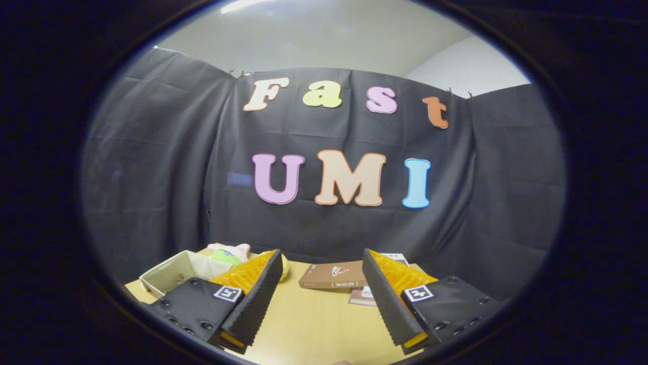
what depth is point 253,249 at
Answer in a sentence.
The distance between the lens and point 253,249 is 88.5cm.
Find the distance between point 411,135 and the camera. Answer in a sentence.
The distance between the camera and point 411,135 comes out to 83.4cm.
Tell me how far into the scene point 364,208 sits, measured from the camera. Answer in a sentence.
The z-distance from the camera to point 364,208 is 86.9cm.
